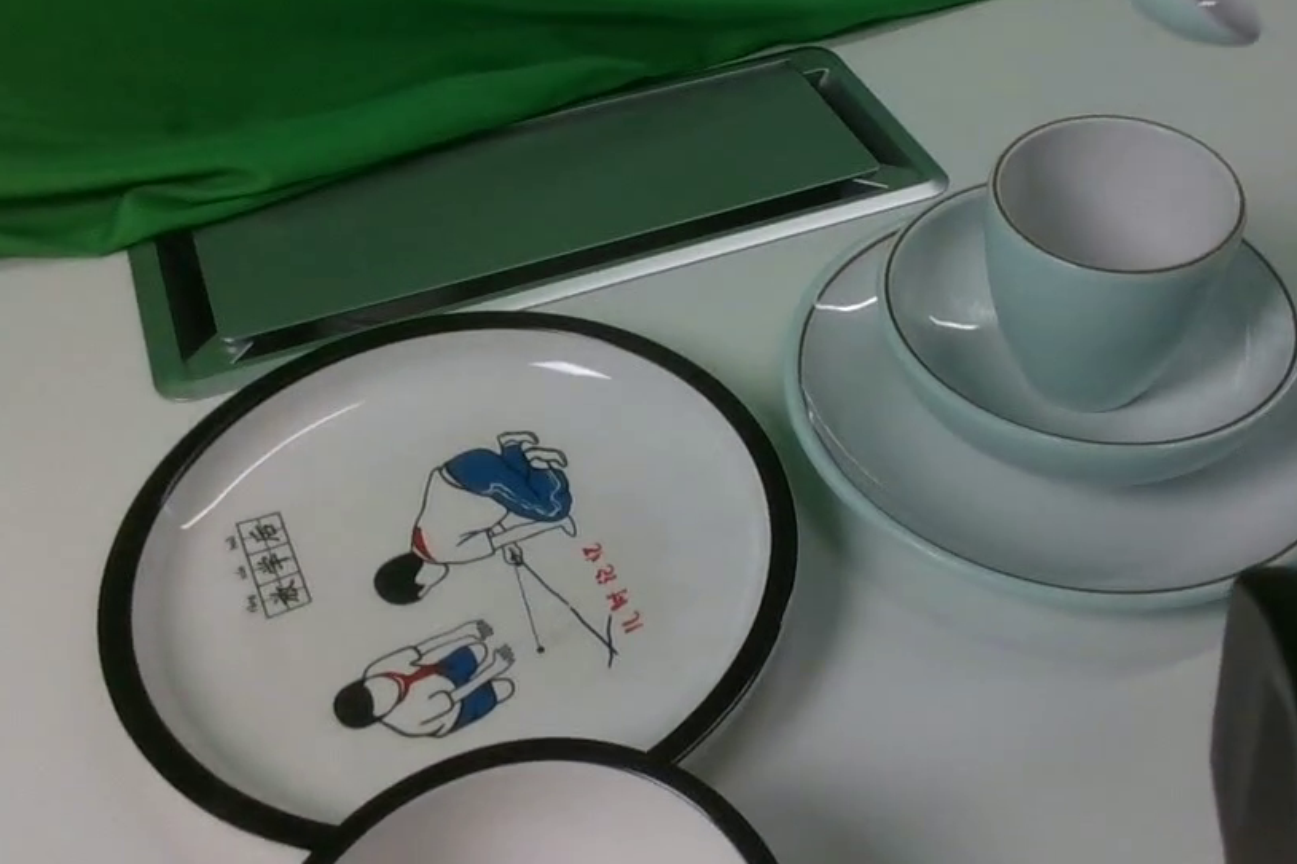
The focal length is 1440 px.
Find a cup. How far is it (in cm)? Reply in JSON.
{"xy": [1117, 212], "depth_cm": 44.5}
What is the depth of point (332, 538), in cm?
42.1
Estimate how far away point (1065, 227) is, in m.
0.444
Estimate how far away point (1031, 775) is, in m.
0.377
